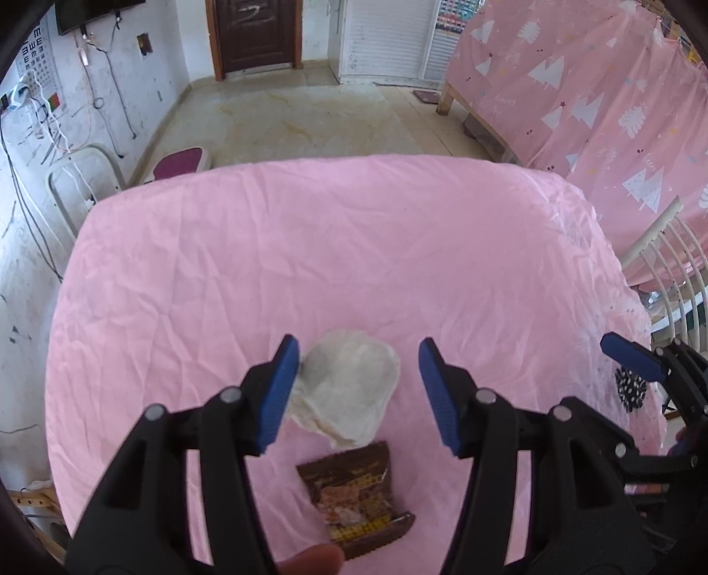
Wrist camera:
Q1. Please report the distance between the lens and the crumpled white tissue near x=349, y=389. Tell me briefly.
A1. Roughly 10.7 cm.

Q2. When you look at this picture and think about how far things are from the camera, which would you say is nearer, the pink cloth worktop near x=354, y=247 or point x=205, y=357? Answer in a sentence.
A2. That would be point x=205, y=357.

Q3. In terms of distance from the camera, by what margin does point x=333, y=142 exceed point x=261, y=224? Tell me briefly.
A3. By about 126.0 cm.

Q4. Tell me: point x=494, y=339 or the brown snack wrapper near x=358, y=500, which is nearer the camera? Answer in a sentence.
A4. It's the brown snack wrapper near x=358, y=500.

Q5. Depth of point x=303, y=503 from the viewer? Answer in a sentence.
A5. It's 10.1 cm away.

